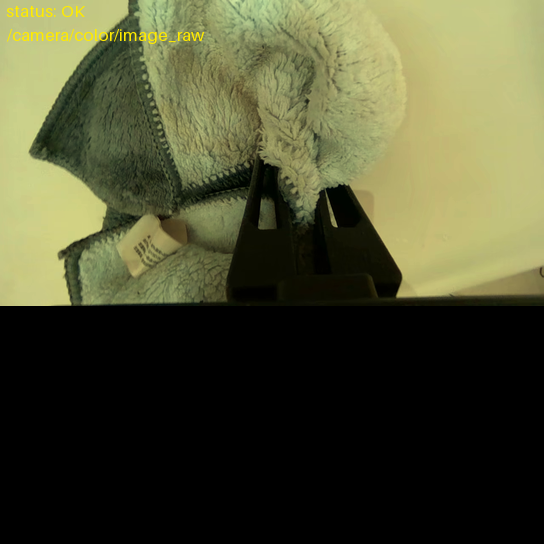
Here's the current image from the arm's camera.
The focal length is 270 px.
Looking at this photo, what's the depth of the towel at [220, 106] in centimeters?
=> approximately 11.5 cm
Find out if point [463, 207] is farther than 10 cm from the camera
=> yep
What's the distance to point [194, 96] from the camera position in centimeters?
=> approximately 11.5 cm
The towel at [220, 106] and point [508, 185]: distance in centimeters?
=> approximately 13.2 cm
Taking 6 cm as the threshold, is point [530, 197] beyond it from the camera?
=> yep
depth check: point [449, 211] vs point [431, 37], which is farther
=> point [449, 211]
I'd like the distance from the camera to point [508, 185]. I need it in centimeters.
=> approximately 12.1 cm
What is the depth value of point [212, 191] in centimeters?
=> approximately 12.4 cm
